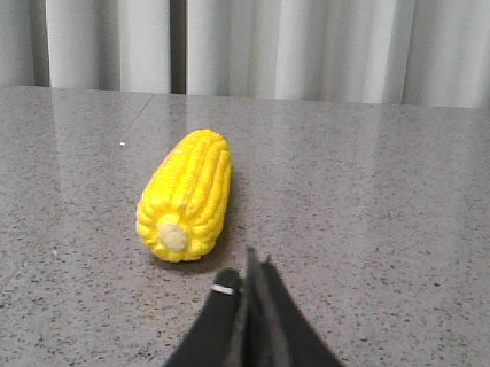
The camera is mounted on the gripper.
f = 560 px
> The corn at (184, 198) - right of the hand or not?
no
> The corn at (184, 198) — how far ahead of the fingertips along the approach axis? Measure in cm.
Around 18 centimeters forward.
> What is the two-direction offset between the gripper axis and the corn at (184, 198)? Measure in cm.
It's 3 centimeters left and 6 centimeters down.
